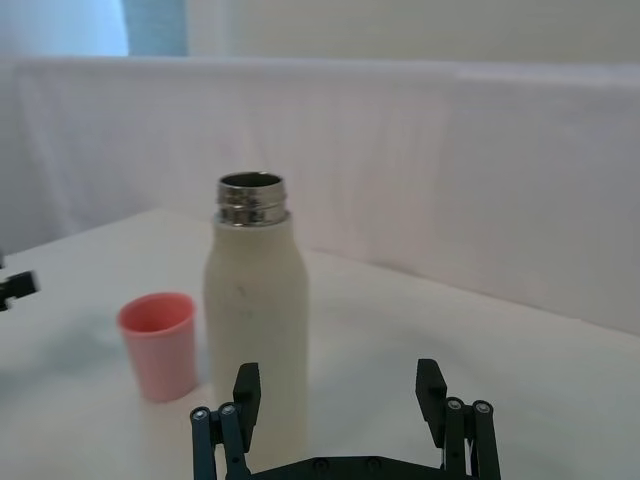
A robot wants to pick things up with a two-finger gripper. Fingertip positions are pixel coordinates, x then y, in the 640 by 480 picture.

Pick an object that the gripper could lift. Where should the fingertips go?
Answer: [[109, 349], [209, 326]]

